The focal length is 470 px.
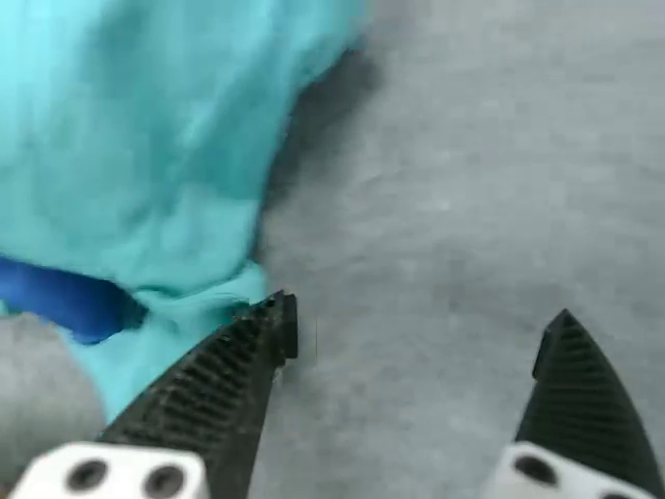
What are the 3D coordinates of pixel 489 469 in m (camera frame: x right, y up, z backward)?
(0.069, -0.095, -0.200)

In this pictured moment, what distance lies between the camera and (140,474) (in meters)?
0.071

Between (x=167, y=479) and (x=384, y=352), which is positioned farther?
(x=384, y=352)

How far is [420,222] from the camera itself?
0.652 ft

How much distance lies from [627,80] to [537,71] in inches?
1.39

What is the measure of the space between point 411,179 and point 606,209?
0.079 metres

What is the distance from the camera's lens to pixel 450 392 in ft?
0.656

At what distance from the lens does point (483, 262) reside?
0.646ft

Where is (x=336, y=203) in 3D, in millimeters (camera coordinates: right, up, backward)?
(4, 17, -201)

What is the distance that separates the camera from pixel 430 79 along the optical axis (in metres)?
0.196

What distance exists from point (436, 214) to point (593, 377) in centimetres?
10.9

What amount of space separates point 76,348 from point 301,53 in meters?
0.159

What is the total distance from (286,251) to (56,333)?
11.2 cm

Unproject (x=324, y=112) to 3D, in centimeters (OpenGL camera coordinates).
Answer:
(-0.1, 5.5, -20.1)

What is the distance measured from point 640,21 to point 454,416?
0.178 m

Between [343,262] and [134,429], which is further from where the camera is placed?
[343,262]

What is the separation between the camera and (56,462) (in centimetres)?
7.3

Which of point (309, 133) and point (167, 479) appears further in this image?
point (309, 133)

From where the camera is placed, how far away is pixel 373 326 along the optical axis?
0.202m

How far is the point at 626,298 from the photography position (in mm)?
192

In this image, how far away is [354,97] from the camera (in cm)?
20.0
